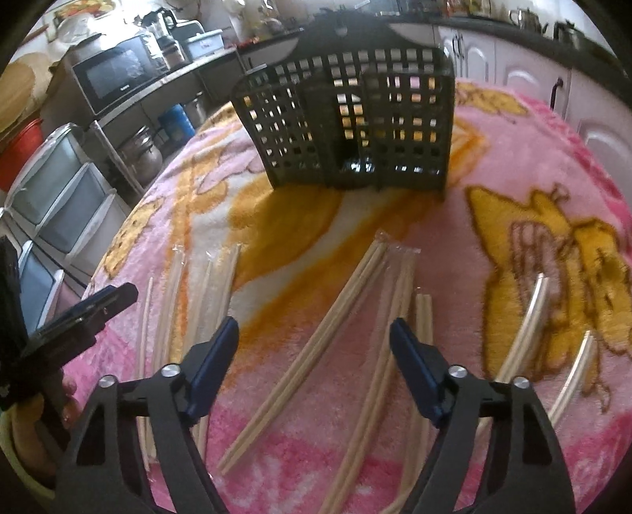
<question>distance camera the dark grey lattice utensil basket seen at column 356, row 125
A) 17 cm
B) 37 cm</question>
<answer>A)</answer>
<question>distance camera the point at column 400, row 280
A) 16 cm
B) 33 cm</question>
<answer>A)</answer>
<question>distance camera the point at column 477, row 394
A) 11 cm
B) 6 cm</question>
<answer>B)</answer>
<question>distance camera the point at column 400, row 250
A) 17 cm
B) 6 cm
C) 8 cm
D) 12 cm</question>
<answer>A)</answer>
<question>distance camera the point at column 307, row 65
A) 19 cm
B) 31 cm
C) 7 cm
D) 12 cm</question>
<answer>A)</answer>
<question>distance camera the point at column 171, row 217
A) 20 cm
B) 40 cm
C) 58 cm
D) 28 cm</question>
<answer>D)</answer>
